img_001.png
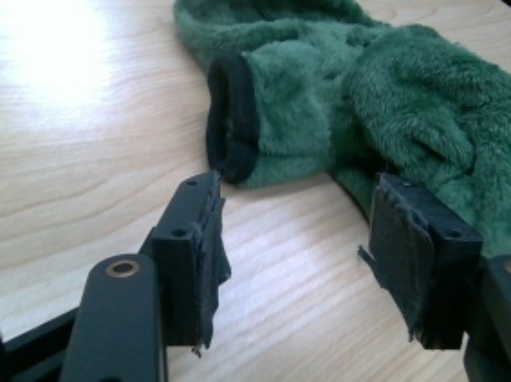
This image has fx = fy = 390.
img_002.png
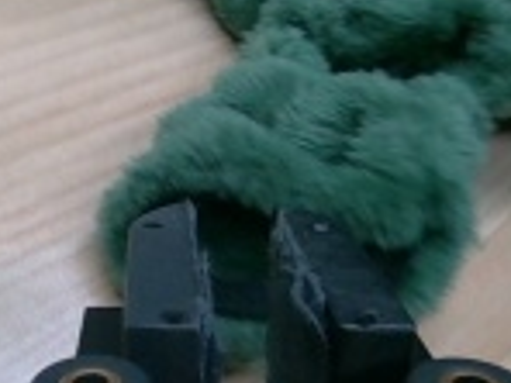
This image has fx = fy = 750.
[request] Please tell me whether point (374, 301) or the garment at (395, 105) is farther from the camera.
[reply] The garment at (395, 105)
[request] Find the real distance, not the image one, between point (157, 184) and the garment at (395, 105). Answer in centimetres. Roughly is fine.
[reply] About 6 centimetres
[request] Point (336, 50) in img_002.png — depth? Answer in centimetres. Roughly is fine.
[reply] About 17 centimetres
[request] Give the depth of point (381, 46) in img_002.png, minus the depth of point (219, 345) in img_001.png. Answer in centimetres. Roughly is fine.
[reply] 5 centimetres
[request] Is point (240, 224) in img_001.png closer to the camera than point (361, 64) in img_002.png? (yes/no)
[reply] Yes
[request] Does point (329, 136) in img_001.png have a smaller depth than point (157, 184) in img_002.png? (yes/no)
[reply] No
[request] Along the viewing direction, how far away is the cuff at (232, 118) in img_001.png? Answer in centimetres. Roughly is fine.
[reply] About 15 centimetres
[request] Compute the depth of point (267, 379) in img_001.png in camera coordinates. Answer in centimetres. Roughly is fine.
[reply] About 12 centimetres
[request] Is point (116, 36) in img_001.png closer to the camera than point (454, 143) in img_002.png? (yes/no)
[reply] No
